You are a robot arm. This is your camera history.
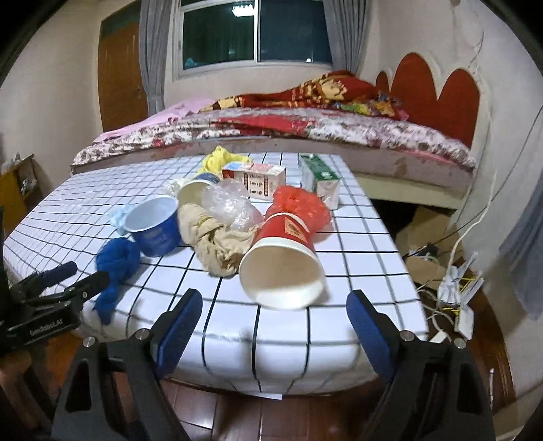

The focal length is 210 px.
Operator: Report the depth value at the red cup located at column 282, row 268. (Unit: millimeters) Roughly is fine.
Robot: about 166mm
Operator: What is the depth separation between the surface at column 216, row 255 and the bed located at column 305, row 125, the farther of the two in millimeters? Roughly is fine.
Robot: about 387mm
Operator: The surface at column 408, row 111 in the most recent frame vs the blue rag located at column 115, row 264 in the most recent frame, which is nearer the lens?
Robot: the blue rag located at column 115, row 264 in the most recent frame
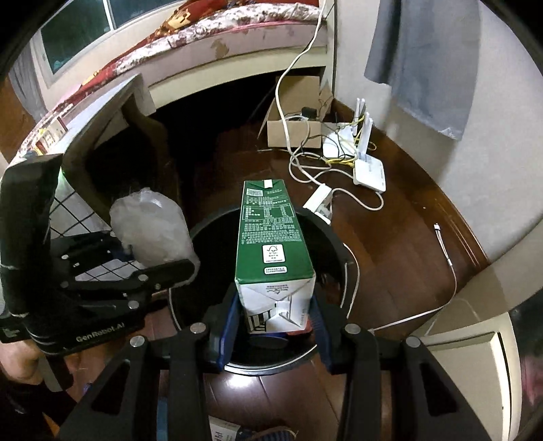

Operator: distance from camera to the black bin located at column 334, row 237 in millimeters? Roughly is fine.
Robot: about 269mm
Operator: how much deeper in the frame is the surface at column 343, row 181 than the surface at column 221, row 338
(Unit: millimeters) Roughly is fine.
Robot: about 554mm
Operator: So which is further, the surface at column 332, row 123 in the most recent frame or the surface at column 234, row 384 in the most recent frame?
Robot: the surface at column 332, row 123 in the most recent frame
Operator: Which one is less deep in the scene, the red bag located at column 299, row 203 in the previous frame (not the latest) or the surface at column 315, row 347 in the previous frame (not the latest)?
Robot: the surface at column 315, row 347 in the previous frame (not the latest)
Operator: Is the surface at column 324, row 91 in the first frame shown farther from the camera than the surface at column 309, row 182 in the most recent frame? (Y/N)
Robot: Y
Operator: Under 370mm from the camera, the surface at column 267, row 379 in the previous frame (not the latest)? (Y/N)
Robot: Y
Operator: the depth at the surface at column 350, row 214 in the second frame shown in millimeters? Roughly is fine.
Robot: about 565mm
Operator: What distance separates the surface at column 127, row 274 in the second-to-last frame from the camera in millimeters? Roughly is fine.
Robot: about 200mm
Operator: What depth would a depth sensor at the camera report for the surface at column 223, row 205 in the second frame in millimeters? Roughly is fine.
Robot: about 624mm
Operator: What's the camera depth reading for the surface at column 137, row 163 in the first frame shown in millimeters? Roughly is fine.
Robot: about 642mm
